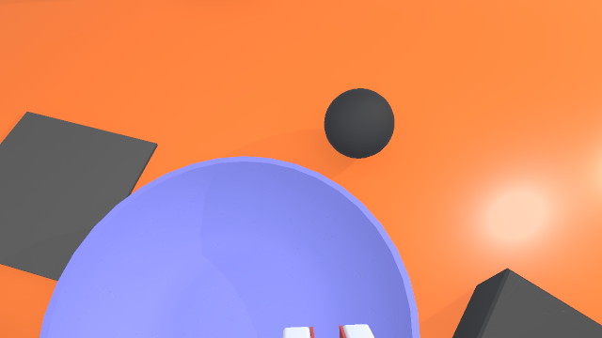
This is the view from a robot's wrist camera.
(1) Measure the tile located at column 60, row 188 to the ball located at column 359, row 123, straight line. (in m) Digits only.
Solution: 0.168
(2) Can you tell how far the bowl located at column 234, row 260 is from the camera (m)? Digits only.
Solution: 0.191
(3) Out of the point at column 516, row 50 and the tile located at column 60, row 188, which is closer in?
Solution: tile located at column 60, row 188
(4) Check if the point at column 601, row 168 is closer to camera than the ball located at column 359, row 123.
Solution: No
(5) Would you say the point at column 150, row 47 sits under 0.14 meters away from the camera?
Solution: No
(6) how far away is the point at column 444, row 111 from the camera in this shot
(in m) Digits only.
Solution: 0.250
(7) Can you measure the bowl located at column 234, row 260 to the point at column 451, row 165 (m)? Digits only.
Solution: 0.138
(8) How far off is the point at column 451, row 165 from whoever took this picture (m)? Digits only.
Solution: 0.228
